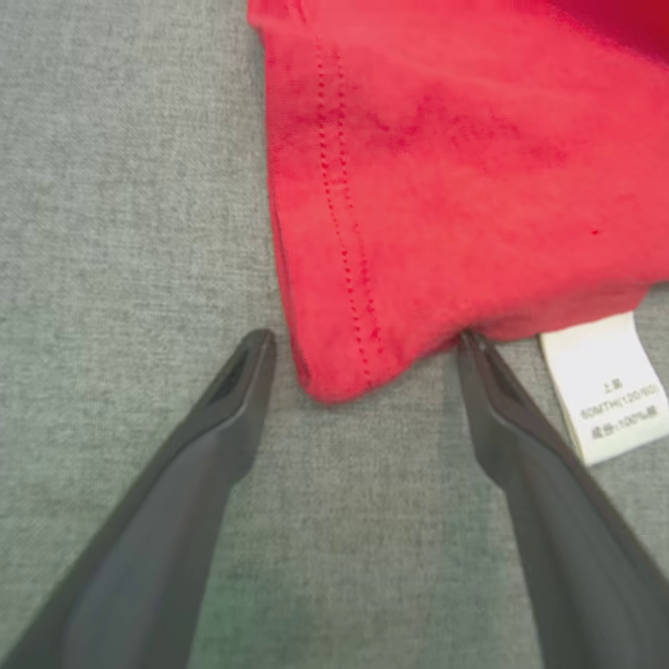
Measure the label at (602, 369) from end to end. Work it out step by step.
Real size ≈ 3.1 cm
Edge pixels: (588, 323), (628, 450)
Apparent size = √((628 − 588)² + (450 − 323)²) = 133 px
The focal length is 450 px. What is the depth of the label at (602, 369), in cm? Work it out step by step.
Distance from the camera = focal length × real size ÷ apparent size = 450 × 3.1 ÷ 133 = 10.5 cm
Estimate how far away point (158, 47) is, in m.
0.12
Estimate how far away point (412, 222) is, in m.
0.11
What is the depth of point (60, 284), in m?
0.10
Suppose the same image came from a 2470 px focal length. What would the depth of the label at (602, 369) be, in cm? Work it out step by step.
Distance from the camera = focal length × real size ÷ apparent size = 2470 × 3.1 ÷ 133 = 57.6 cm
